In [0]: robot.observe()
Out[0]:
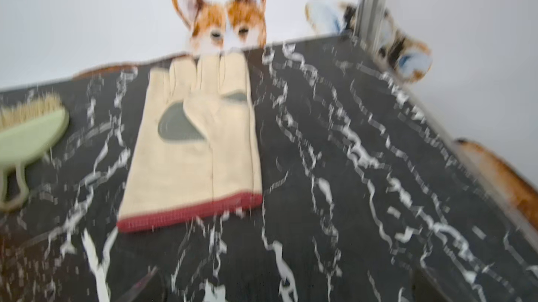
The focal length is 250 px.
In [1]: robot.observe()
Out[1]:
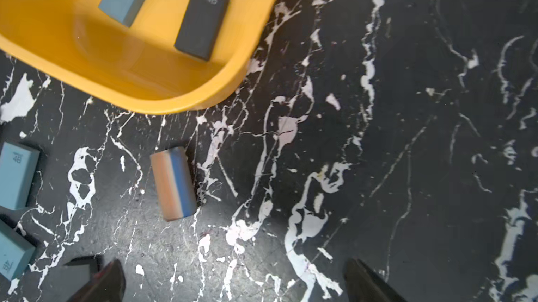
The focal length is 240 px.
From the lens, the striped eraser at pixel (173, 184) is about 6.2 in away.
